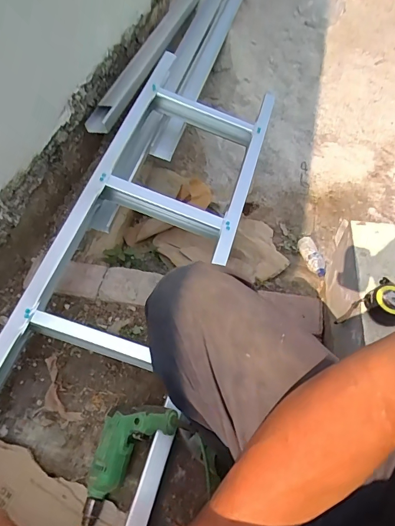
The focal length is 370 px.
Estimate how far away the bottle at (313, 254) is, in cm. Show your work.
Opposite edges: (301, 237), (323, 276)
True span ≈ 15.7 cm
Apparent span = √((323 − 301)² + (276 − 237)²) = 45 px
Distance = focal length × true span ÷ apparent span = 370 × 15.7 ÷ 45 = 129.1 cm
